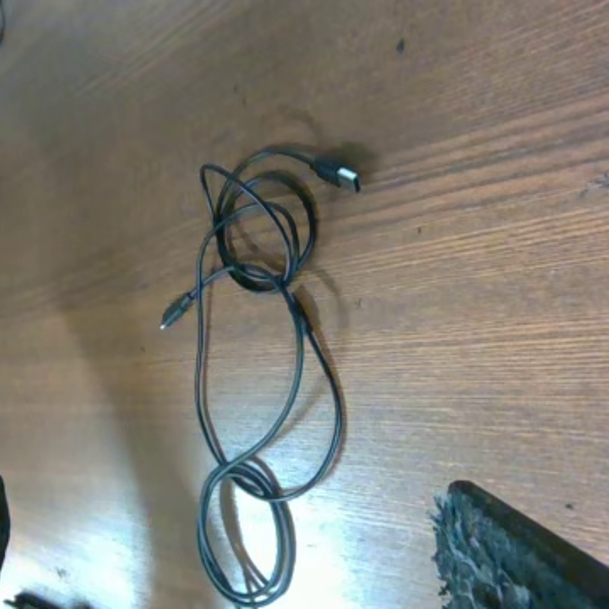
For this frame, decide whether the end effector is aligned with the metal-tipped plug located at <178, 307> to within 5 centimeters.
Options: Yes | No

No

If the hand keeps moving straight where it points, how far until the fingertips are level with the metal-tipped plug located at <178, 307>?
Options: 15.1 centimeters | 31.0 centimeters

31.0 centimeters

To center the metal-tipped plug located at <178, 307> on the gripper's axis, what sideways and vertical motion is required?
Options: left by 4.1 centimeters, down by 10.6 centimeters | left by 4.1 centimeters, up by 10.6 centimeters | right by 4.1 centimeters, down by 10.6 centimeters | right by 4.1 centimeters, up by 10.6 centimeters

left by 4.1 centimeters, down by 10.6 centimeters

